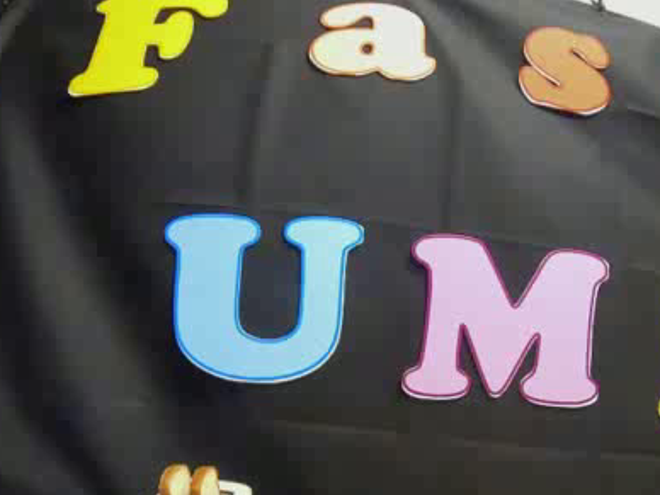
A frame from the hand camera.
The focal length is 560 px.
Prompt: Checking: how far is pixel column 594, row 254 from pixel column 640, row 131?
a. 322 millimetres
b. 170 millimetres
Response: a

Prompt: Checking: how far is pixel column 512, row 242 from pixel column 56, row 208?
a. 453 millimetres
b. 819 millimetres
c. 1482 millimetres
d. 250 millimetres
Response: b

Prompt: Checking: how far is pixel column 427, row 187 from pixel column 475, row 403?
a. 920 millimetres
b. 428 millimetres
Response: b

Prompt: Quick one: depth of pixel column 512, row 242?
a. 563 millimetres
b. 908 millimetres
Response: b

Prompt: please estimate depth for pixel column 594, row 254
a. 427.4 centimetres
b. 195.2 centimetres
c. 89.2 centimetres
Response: c

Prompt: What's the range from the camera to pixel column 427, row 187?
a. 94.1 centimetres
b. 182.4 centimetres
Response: a

